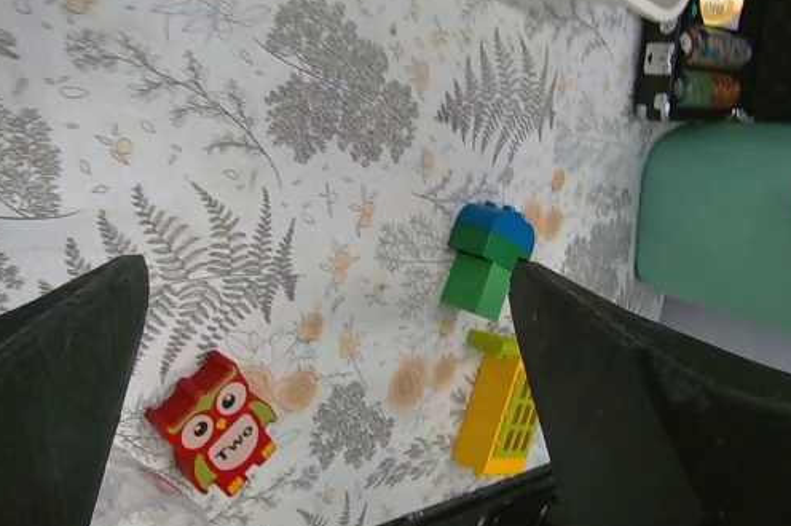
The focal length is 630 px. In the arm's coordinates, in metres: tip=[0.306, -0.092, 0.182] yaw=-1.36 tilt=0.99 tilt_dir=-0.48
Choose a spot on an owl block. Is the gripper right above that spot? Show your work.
Owl block: pixel (222, 423)
Where the gripper would land: (67, 191)
Gap right in the image ≈ 0.063 m
Gap up in the image ≈ -0.127 m
Image right, in the arm's axes = (cos(yaw), sin(yaw)) = (cos(-1.36), sin(-1.36)) = (0.209, -0.978)
Image up, in the arm's axes = (-sin(yaw), cos(yaw)) = (0.978, 0.209)
Move = gap right · image right + gap up · image up = 0.063 · (0.209, -0.978) + (-0.127) · (0.978, 0.209) = (-0.111, -0.088) m
Goal = tip + move = (0.306, -0.092) + (-0.111, -0.088) = (0.195, -0.180) m
Length of the move = √((-0.111)² + (-0.088)²) = 0.142 m
Lined up (within 0.02 m)? 0.142 ≥ 0.02, so no
